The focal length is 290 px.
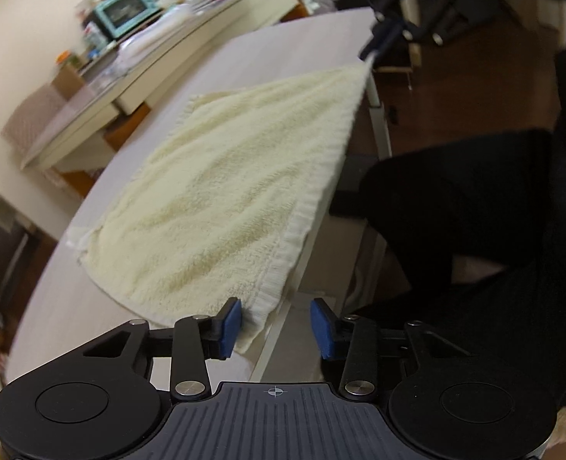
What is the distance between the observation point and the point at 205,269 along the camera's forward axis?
7.70 inches

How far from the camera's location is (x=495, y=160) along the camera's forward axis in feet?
0.897

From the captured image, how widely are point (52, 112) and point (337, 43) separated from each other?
1707 millimetres

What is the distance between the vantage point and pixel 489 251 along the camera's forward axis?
0.304m

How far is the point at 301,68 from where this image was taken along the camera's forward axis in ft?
1.054

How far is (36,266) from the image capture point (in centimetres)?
174.4

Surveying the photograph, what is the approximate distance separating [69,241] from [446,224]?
51.1cm

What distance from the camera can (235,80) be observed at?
0.374 m

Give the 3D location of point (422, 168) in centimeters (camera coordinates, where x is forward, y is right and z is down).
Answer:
(34.8, 18.6, -8.2)

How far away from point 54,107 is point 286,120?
5.724ft

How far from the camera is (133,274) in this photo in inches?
8.93

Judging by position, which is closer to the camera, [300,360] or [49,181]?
[300,360]

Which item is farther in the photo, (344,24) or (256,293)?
(344,24)

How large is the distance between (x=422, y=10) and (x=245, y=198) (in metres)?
0.237

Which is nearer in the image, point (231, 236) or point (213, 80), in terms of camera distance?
point (231, 236)

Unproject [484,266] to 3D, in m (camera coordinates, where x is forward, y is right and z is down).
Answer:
(0.316, 0.269, 0.047)

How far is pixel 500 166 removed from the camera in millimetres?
269
